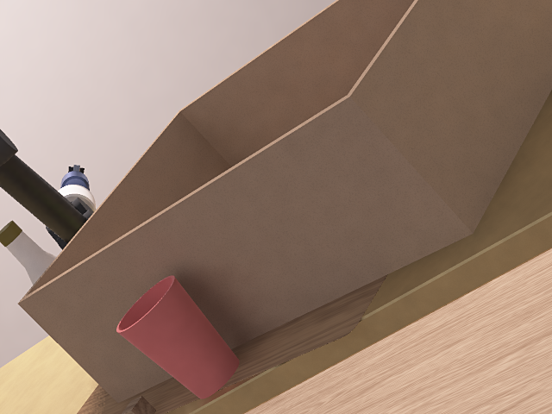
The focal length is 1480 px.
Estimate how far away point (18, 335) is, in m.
4.927
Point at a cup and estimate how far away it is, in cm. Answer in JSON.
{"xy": [178, 338], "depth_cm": 149.8}
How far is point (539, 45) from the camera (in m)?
1.508
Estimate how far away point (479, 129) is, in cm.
139.7
